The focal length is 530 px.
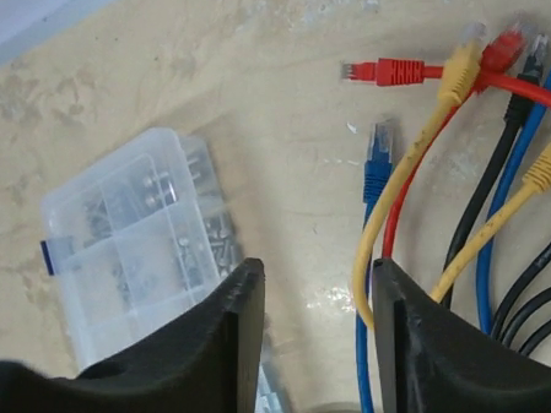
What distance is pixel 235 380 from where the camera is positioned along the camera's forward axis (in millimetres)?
94

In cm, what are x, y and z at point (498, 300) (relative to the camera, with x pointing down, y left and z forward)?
(4.7, -11.1, 25.4)

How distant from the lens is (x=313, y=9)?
31.0 cm

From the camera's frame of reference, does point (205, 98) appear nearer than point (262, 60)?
No

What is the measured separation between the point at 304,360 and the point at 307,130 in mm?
139

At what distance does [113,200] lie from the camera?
353 mm

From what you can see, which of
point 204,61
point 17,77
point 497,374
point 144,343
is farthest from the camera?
point 17,77

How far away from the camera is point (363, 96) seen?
0.294m

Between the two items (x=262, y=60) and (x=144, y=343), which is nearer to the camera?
(x=144, y=343)

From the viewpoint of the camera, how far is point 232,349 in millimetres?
92

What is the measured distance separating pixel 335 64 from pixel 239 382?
0.782ft

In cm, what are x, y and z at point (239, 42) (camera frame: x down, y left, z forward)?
(-10.4, 2.2, 34.2)

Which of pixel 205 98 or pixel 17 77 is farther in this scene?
pixel 17 77

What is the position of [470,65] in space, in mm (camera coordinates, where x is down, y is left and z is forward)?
(-62, -86, 229)

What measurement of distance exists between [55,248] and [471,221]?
28.5 centimetres

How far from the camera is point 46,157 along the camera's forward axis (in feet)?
1.515

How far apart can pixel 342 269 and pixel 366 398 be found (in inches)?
3.04

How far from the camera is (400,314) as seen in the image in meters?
0.099

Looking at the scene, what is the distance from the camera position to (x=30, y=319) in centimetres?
48.4

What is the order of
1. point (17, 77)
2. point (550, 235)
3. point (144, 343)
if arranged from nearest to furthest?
1. point (144, 343)
2. point (550, 235)
3. point (17, 77)

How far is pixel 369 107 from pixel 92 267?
0.697 ft

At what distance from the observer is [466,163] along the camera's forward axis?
0.862 ft

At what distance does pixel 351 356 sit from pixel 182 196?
5.36 inches
